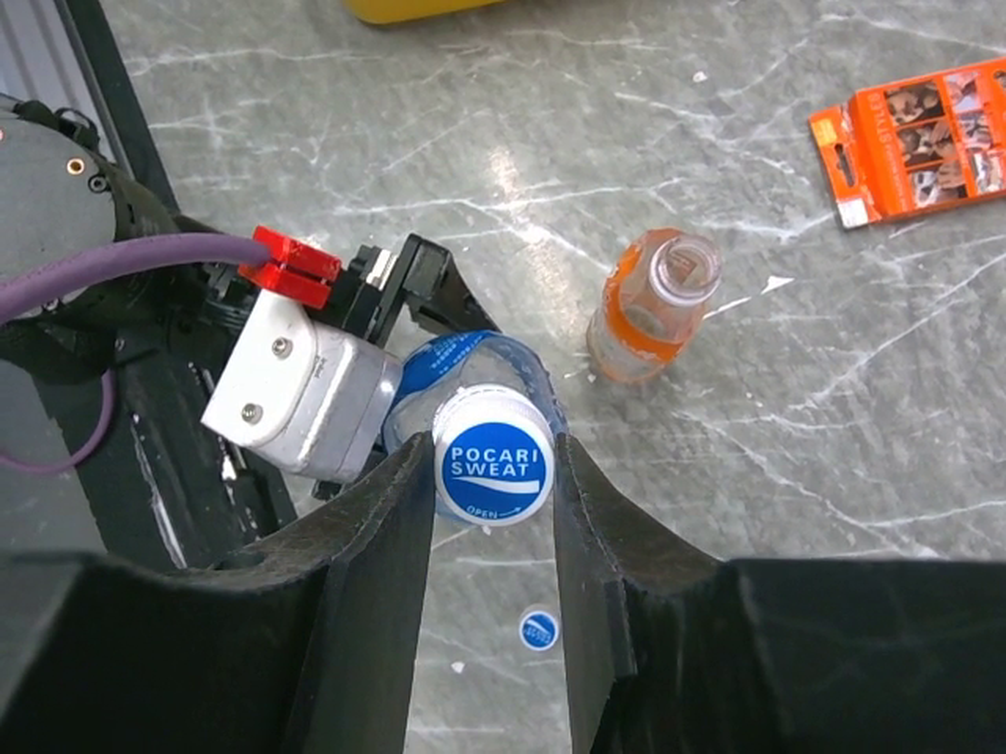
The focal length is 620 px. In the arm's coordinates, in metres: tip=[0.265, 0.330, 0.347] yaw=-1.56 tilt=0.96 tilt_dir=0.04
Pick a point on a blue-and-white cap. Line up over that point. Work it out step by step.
Blue-and-white cap: pixel (494, 462)
Going straight down, the gripper lands at: (492, 450)
Offset right in the picture ≈ 0.002 m
Offset up in the picture ≈ -0.003 m
Picture right, in the arm's axes = (cos(yaw), sin(yaw)) = (cos(-1.56), sin(-1.56)) = (0.011, -1.000)
Picture up, in the arm's axes = (-sin(yaw), cos(yaw)) = (1.000, 0.011)
Move = offset right × picture right + offset up × picture up = 0.002 × (0.011, -1.000) + (-0.003) × (1.000, 0.011) = (-0.003, -0.002) m
New position = tip + move = (0.265, 0.330) + (-0.003, -0.002) = (0.262, 0.328) m
Distance to move = √((-0.003)² + (-0.002)²) = 0.004 m
Lined up already (within 0.02 m)? 0.004 < 0.02, so yes
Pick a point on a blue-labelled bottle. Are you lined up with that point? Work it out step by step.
Blue-labelled bottle: pixel (477, 388)
Going straight down, the gripper lands at: (492, 450)
Offset right in the picture ≈ -0.004 m
Offset up in the picture ≈ 0.014 m
Picture right, in the arm's axes = (cos(yaw), sin(yaw)) = (cos(-1.56), sin(-1.56)) = (0.011, -1.000)
Picture up, in the arm's axes = (-sin(yaw), cos(yaw)) = (1.000, 0.011)
Move = offset right × picture right + offset up × picture up = -0.004 × (0.011, -1.000) + 0.014 × (1.000, 0.011) = (0.014, 0.004) m
New position = tip + move = (0.265, 0.330) + (0.014, 0.004) = (0.279, 0.334) m
Distance to move = √(0.014² + 0.004²) = 0.015 m
Lined up (within 0.02 m)? 0.015 < 0.02, so yes
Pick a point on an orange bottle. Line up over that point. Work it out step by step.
Orange bottle: pixel (662, 283)
Going straight down, the gripper lands at: (492, 450)
Offset right in the picture ≈ 0.065 m
Offset up in the picture ≈ 0.068 m
Picture right, in the arm's axes = (cos(yaw), sin(yaw)) = (cos(-1.56), sin(-1.56)) = (0.011, -1.000)
Picture up, in the arm's axes = (-sin(yaw), cos(yaw)) = (1.000, 0.011)
Move = offset right × picture right + offset up × picture up = 0.065 × (0.011, -1.000) + 0.068 × (1.000, 0.011) = (0.069, -0.064) m
New position = tip + move = (0.265, 0.330) + (0.069, -0.064) = (0.334, 0.266) m
Distance to move = √(0.069² + (-0.064)²) = 0.094 m
Lined up already (within 0.02 m)? 0.094 ≥ 0.02, so no
